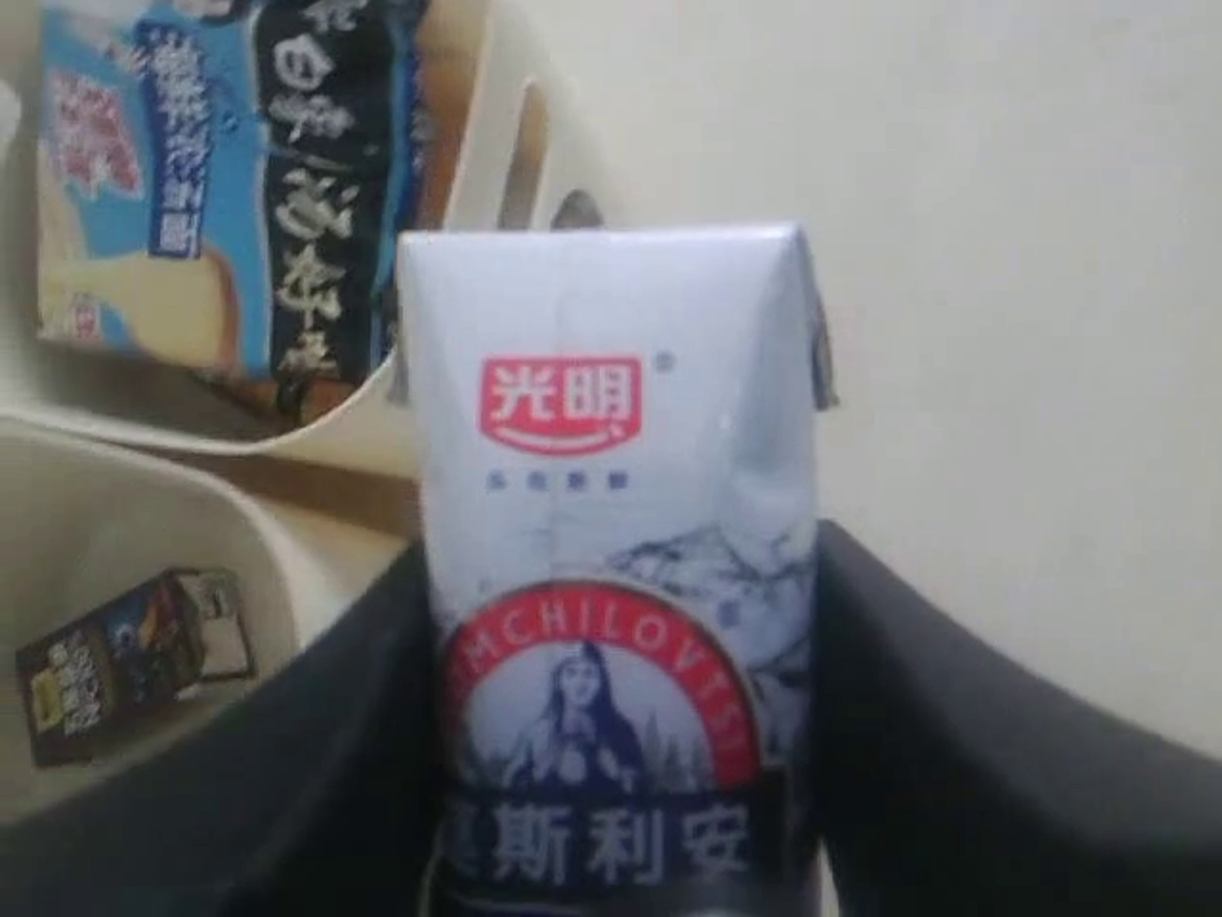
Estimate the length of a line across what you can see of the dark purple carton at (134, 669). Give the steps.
Actual span ≈ 5.2 cm
Edge pixels: (102, 604), (158, 715)
Span in the image = sqrt((158 - 102)^2 + (715 - 604)^2) = 124 px
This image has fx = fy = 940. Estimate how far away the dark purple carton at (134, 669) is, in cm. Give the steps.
Depth = focal length * actual span / span in the image = 940 * 5.2 / 124 = 39.4 cm
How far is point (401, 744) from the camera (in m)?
0.083
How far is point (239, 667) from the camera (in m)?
0.386
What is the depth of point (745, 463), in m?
0.095
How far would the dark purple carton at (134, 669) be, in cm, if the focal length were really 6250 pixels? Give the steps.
Depth = focal length * actual span / span in the image = 6250 * 5.2 / 124 = 262.1 cm
